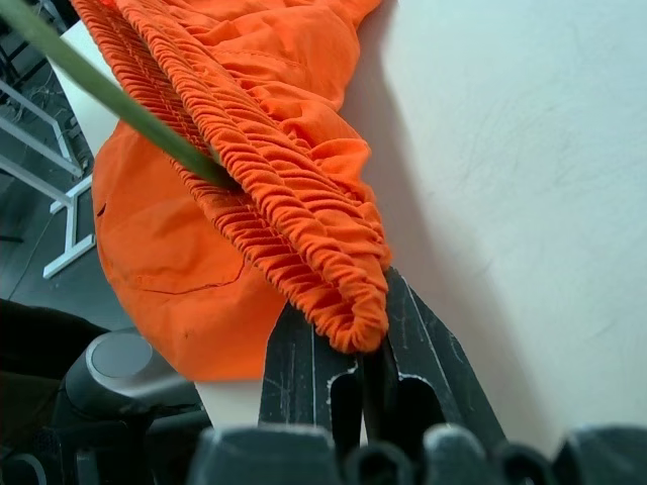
I'd like to know how much farther pixel (103, 374) is than pixel (611, 57) from where the camera is. Give it in centimetres. Just the number. 19.5
I'd like to know how much farther pixel (92, 400) is than pixel (251, 185) from where the camera is. Give it in centimetres. Just the number. 31.6
I'd like to know how much farther pixel (354, 53) is than pixel (333, 226) from where the camera is. Give it in centimetres. Just the number. 16.1
